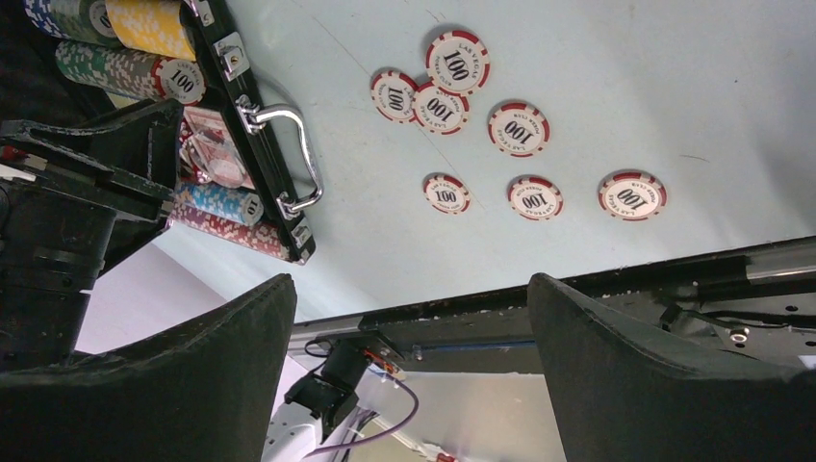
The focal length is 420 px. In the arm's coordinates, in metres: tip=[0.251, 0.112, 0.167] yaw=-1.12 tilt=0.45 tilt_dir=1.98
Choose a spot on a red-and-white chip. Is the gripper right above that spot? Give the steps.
Red-and-white chip: at (457, 58)
Where the gripper would land: (530, 72)
Offset right in the picture ≈ -0.045 m
Offset up in the picture ≈ 0.002 m
Picture right, in the arm's axes = (cos(yaw), sin(yaw)) = (cos(-1.12), sin(-1.12)) = (0.436, -0.900)
Picture up, in the arm's axes = (-sin(yaw), cos(yaw)) = (0.900, 0.436)
Move = offset right · picture right + offset up · picture up = -0.045 · (0.436, -0.900) + 0.002 · (0.900, 0.436) = (-0.018, 0.041) m
Target = tip + move = (0.251, 0.112) + (-0.018, 0.041) = (0.233, 0.153) m
Length of the move = √((-0.018)² + 0.041²) = 0.045 m
Lined up (within 0.02 m)? 0.045 ≥ 0.02, so no
